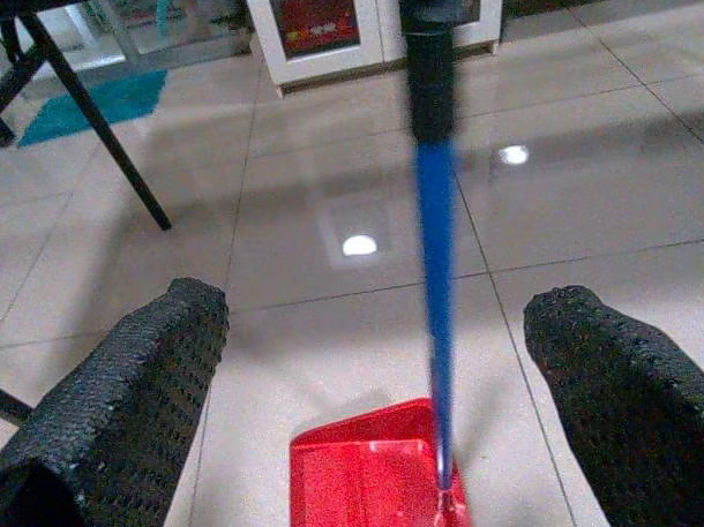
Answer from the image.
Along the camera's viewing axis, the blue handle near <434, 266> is 25 cm out.
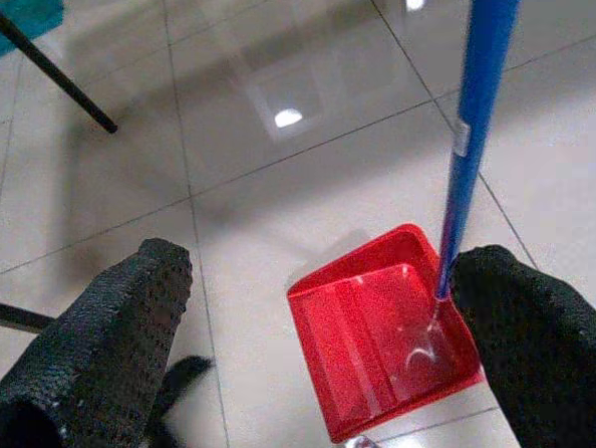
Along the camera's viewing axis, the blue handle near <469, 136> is 23 cm out.
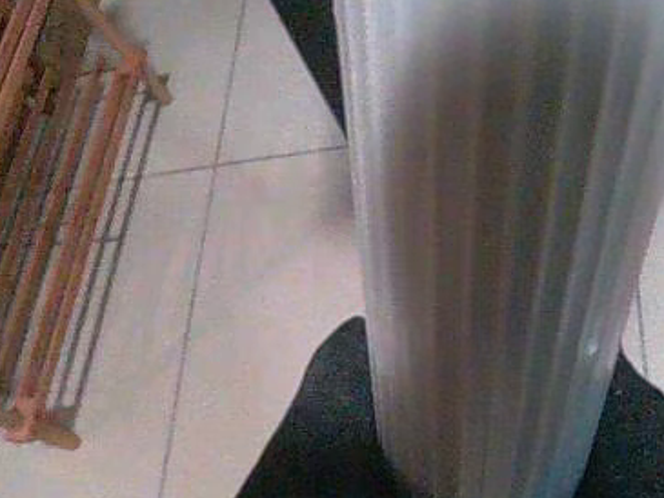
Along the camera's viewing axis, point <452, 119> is 6 cm out.
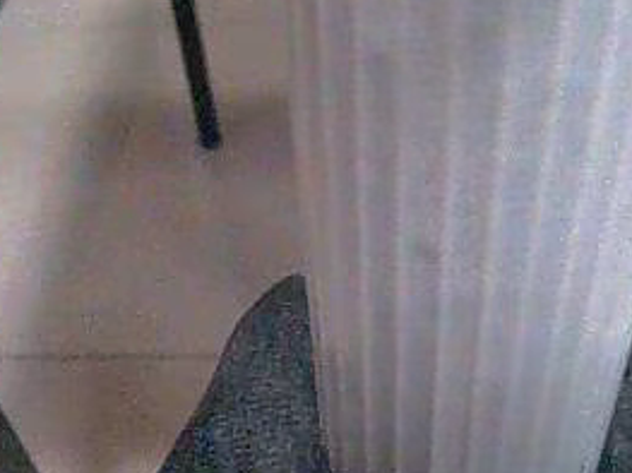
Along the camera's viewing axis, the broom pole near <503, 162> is 5 cm out.
